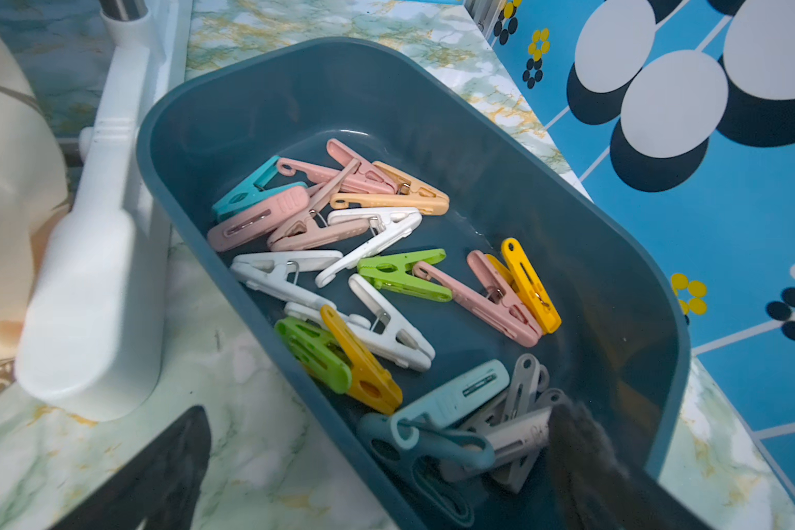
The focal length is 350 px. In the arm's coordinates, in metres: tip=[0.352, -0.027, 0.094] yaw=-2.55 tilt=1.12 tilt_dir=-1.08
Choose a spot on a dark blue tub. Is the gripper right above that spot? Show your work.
Dark blue tub: at (391, 79)
Where the gripper would land: (364, 432)
Gap right in the image ≈ 0.018 m
Gap up in the image ≈ 0.202 m
Image right, in the arm's axes = (cos(yaw), sin(yaw)) = (cos(-2.55), sin(-2.55)) = (-0.830, -0.558)
Image up, in the arm's axes = (-sin(yaw), cos(yaw)) = (0.558, -0.830)
Move = gap right · image right + gap up · image up = 0.018 · (-0.830, -0.558) + 0.202 · (0.558, -0.830) = (0.098, -0.178) m
Goal = tip + move = (0.352, -0.027) + (0.098, -0.178) = (0.450, -0.205) m
Length of the move = √(0.098² + (-0.178)²) = 0.203 m
Lined up (within 0.02 m)? 0.203 ≥ 0.02, so no
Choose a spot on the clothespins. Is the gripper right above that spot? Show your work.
Clothespins: at (384, 268)
Where the gripper would land: (364, 432)
Gap right in the image ≈ 0.021 m
Gap up in the image ≈ 0.087 m
Image right, in the arm's axes = (cos(yaw), sin(yaw)) = (cos(-2.55), sin(-2.55)) = (-0.830, -0.558)
Image up, in the arm's axes = (-sin(yaw), cos(yaw)) = (0.558, -0.830)
Move = gap right · image right + gap up · image up = 0.021 · (-0.830, -0.558) + 0.087 · (0.558, -0.830) = (0.031, -0.084) m
Goal = tip + move = (0.352, -0.027) + (0.031, -0.084) = (0.383, -0.111) m
Length of the move = √(0.031² + (-0.084)²) = 0.090 m
Lined up (within 0.02 m)? 0.090 ≥ 0.02, so no
